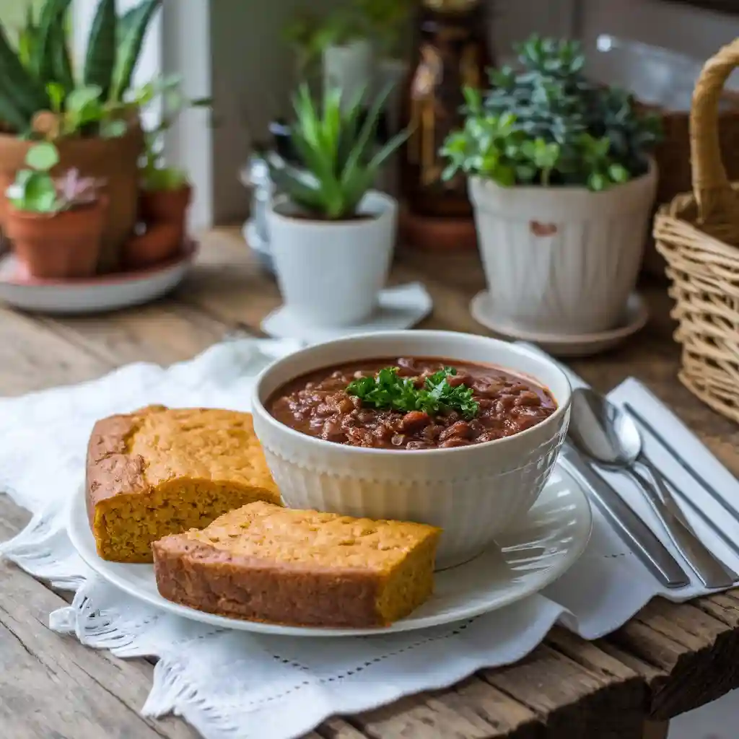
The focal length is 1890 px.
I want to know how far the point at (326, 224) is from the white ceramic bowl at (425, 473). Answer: 390 mm
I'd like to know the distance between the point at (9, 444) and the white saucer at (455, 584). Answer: 312 mm
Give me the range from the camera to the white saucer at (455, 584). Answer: 934 mm
